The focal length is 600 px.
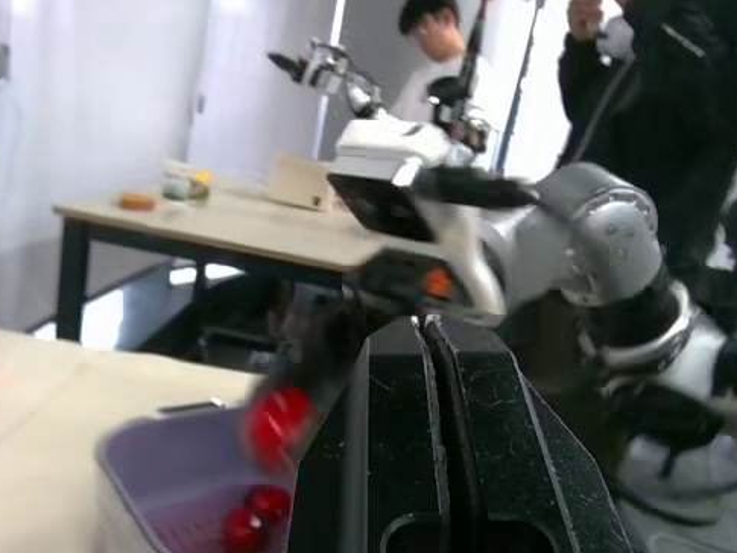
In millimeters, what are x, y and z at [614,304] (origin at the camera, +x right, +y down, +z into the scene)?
(139, 16, 337)

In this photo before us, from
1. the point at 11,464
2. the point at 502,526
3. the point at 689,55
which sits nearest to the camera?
the point at 502,526

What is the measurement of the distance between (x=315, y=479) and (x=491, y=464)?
1.8 centimetres

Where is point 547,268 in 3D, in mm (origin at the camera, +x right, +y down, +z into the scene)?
(97, -4, 322)

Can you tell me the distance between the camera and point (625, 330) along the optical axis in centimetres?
34.7

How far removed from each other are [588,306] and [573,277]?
2.7cm

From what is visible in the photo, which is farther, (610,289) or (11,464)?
(11,464)

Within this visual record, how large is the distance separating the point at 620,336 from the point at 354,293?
7.62 inches

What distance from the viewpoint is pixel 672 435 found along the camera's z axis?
35.3cm

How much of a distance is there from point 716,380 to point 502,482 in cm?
34.3

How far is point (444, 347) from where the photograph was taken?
79mm

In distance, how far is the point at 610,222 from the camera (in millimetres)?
310

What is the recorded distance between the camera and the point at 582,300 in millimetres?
343

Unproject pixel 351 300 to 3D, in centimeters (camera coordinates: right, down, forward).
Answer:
(-0.6, 1.0, 23.6)

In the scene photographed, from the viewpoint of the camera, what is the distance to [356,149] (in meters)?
0.24

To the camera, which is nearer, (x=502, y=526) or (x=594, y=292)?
(x=502, y=526)

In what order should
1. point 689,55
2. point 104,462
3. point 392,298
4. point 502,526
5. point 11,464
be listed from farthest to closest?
point 689,55 → point 11,464 → point 104,462 → point 392,298 → point 502,526

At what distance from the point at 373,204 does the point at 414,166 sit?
0.091 ft

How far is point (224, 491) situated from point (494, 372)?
1.214 feet

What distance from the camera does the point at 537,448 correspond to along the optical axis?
0.204ft

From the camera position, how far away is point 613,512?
5.9 cm

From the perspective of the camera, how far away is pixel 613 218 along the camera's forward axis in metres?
0.31

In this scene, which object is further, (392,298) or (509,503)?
(392,298)
